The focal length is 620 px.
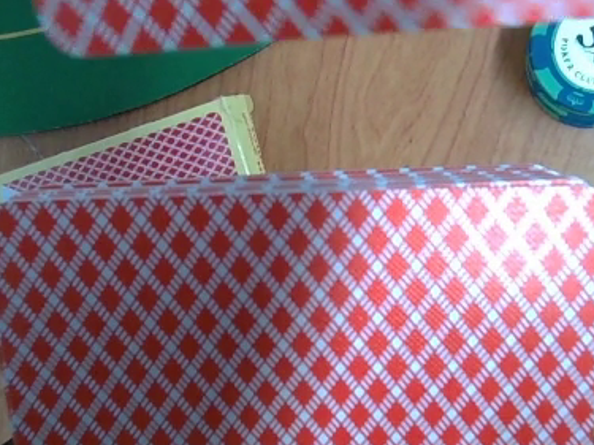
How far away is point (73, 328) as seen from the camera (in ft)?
0.206

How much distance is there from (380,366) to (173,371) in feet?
0.068

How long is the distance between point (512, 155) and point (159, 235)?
16.2 centimetres

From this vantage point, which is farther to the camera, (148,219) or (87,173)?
(87,173)

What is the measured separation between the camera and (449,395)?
0.205 ft

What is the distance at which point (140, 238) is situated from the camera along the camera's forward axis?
0.200 feet

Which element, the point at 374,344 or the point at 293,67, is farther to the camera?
the point at 293,67

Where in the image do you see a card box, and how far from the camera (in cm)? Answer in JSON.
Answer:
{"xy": [129, 155], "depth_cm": 20.2}

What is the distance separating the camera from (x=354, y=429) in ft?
0.206

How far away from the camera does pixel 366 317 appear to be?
0.061 m

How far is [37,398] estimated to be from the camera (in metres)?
0.064

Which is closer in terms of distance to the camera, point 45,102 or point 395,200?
point 395,200

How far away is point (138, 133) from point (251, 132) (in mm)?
36

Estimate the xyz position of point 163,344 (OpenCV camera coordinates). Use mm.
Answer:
(-13, 12, 62)

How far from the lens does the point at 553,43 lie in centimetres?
17.7

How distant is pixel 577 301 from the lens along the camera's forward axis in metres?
0.061

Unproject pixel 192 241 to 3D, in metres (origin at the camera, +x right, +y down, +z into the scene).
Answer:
(-0.010, 0.002, 0.061)
